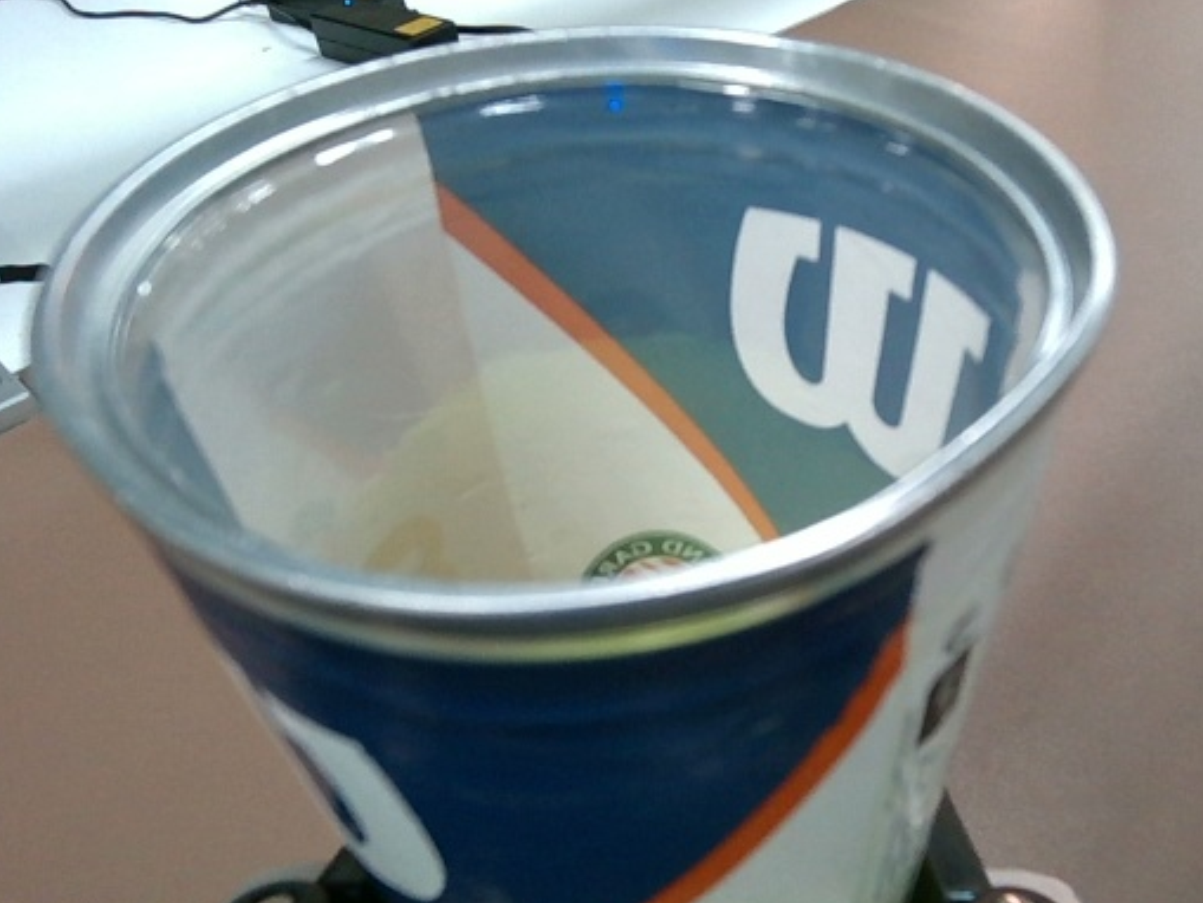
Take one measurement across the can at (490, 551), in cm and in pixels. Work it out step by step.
Actual size: about 10.9 cm
Opposite edges: (380, 881), (663, 33)
Apparent size = sqrt((663 - 380)^2 + (881 - 33)^2) = 894 px
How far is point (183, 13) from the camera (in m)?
0.701
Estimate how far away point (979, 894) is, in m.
0.116
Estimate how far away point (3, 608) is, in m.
0.297
